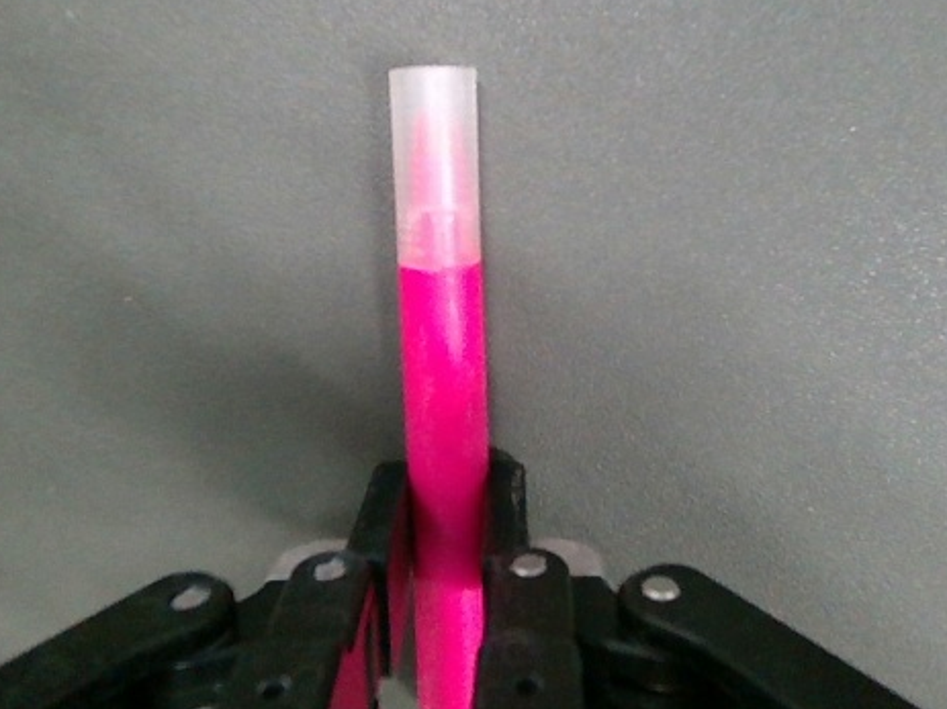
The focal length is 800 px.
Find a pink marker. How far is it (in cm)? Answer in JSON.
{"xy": [442, 383], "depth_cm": 14.3}
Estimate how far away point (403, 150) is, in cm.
14.0
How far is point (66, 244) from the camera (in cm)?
15.2
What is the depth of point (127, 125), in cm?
14.8
